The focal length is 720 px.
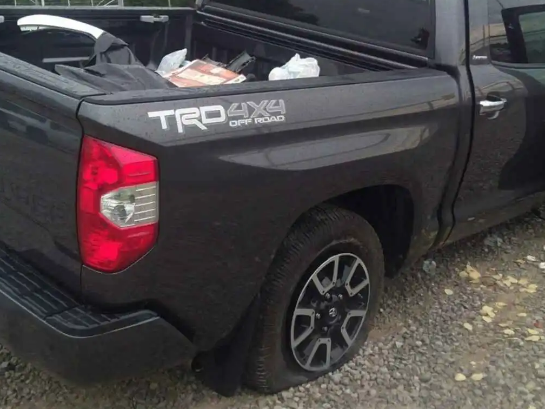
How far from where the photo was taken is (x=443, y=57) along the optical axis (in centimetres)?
320

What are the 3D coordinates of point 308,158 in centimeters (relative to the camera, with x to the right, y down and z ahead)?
(13, -16, 256)

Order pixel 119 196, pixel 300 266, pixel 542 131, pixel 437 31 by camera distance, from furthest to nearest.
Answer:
pixel 542 131 → pixel 437 31 → pixel 300 266 → pixel 119 196

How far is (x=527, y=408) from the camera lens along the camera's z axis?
9.77 ft

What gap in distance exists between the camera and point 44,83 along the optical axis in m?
2.19

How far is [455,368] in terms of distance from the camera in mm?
3254

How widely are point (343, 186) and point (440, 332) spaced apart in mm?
1199

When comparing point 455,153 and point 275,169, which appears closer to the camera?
point 275,169

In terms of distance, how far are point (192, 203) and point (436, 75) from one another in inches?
56.0

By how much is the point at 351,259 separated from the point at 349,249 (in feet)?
0.29

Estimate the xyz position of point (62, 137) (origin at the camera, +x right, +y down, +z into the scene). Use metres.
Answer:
(-0.62, -0.20, 2.15)

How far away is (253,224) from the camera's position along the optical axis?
2.46 m

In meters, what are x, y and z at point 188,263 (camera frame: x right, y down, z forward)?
(-0.27, 0.19, 2.33)

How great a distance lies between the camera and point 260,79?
3.90 metres

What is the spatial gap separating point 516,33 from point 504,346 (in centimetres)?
157

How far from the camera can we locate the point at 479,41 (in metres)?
3.36

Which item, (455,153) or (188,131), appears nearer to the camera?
(188,131)

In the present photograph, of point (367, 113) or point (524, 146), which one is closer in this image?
point (367, 113)

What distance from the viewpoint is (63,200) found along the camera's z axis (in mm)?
2216

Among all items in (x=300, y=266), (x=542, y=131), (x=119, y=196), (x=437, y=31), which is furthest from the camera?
(x=542, y=131)

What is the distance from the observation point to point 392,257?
11.1 feet

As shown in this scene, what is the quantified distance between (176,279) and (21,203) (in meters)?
0.59

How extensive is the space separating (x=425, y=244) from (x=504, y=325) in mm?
653
